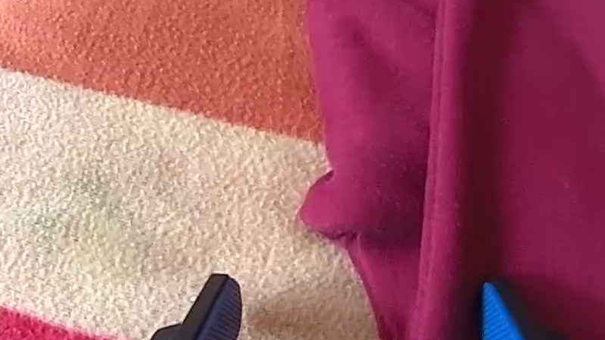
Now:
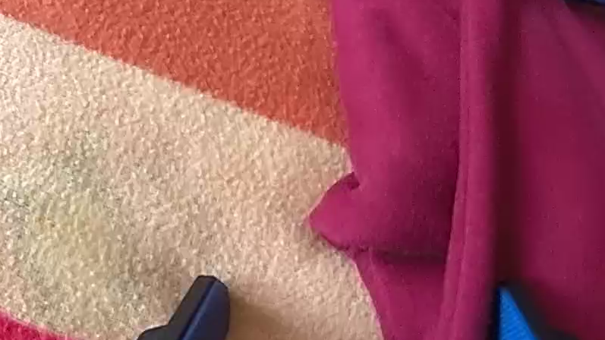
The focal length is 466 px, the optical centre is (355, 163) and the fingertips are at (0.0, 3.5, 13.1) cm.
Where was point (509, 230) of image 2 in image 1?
[484, 205]
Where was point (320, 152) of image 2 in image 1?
[307, 153]
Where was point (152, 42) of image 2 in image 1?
[149, 77]
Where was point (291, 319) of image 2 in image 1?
[294, 302]
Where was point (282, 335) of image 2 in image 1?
[287, 318]
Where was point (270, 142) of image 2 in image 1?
[259, 149]
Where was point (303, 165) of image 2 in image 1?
[291, 166]
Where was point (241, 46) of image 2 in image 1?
[227, 69]
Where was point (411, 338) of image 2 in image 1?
[397, 315]
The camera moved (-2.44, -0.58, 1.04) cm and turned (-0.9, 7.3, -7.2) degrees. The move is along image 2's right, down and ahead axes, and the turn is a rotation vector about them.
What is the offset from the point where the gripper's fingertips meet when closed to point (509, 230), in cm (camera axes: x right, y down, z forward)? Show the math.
Same point in image 1: (484, 205)
Lens distortion: small
Corrected for the turn = (484, 205) rotated by (0.9, -7.3, 7.2) degrees = (416, 208)
Parallax in x = 416 − 509 = -93 px
Pixels from centre = 416 − 355 = 61 px
Depth = (focal length × move right − pixels from centre × move ahead) ÷ parallax = (466 × (-2.44) − 61 × 1.04) ÷ (-93) = (-1137.04 − 63.44) ÷ (-93) = -1200.48 ÷ (-93) = 12.9 cm
Right of the camera = (x − centre x) × depth ÷ focal length = (509 − 355) × 12.9 ÷ 466 = 4.3 cm
Down from the camera = (y − centre y) × depth ÷ focal length = (230 − 163) × 12.9 ÷ 466 = 1.9 cm
From the fingertips = (right, down, depth) − fingertips = (4.3, 1.9, 12.9) − (0.0, 3.5, 13.1) = (4.3, -1.6, -0.2) cm
Would the fingertips close on that exact spot? maybe
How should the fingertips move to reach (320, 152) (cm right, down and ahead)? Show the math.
Same point in image 1: (307, 153)
Lens distortion: small
Corrected for the turn = (307, 153) rotated by (0.9, -7.3, 7.2) degrees = (248, 136)
Parallax in x = 248 − 320 = -72 px
Pixels from centre = 248 − 355 = -107 px
Depth = (focal length × move right − pixels from centre × move ahead) ÷ parallax = (466 × (-2.44) − (-107) × 1.04) ÷ (-72) = (-1137.04 − (-111.28)) ÷ (-72) = -1025.76 ÷ (-72) = 14.2 cm
Right of the camera = (x − centre x) × depth ÷ focal length = (320 − 355) × 14.2 ÷ 466 = -1.1 cm
Down from the camera = (y − centre y) × depth ÷ focal length = (152 − 163) × 14.2 ÷ 466 = -0.3 cm
From the fingertips = (right, down, depth) − fingertips = (-1.1, -0.3, 14.2) − (0.0, 3.5, 13.1) = (-1.1, -3.8, 1.1) cm
Would the fingertips close on that exact spot? no
